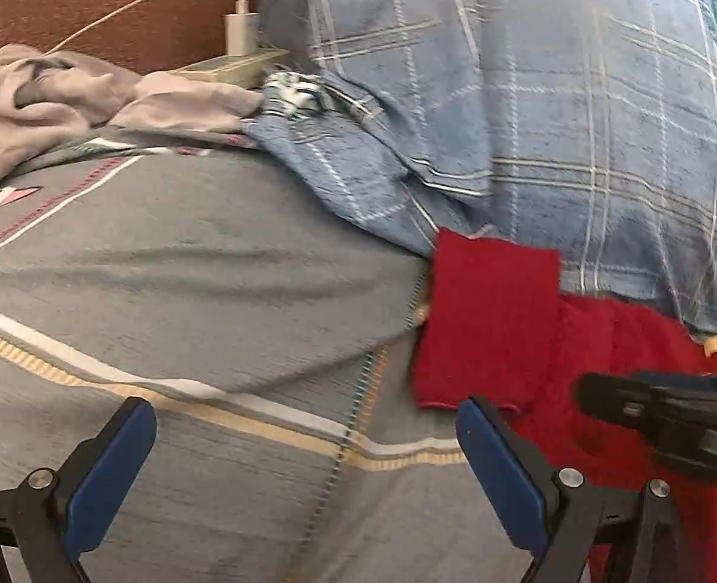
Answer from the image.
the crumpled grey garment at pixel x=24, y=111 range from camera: 14 cm.
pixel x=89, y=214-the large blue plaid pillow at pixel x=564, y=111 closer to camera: Pixel x=89, y=214.
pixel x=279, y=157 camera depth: 21 cm.
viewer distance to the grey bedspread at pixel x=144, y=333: 12 cm.
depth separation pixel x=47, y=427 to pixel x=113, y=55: 17 cm.
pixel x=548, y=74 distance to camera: 25 cm.
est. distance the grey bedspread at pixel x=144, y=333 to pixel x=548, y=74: 35 cm.
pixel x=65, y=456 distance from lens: 8 cm.
